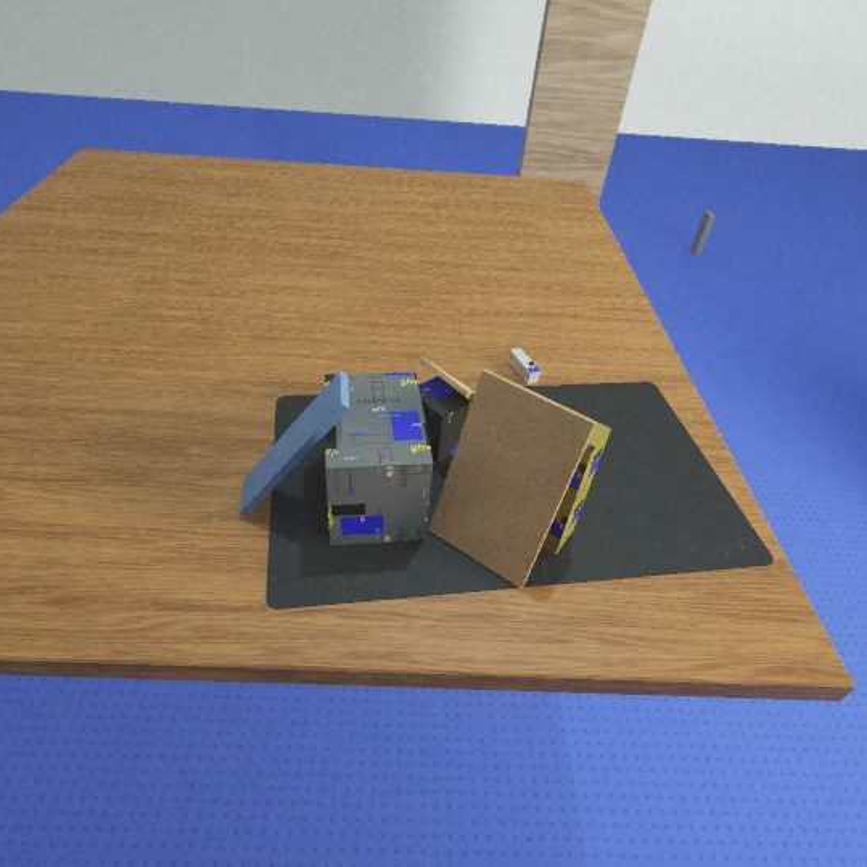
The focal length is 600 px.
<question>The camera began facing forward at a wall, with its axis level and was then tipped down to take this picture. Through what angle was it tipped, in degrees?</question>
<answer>42 deg</answer>
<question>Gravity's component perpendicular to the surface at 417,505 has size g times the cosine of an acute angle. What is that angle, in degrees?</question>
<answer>90 deg</answer>
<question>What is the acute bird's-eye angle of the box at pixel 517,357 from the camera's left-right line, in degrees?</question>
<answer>67 deg</answer>
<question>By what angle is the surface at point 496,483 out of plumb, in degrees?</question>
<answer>20 deg</answer>
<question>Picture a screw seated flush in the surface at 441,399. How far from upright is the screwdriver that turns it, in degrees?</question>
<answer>0 deg</answer>
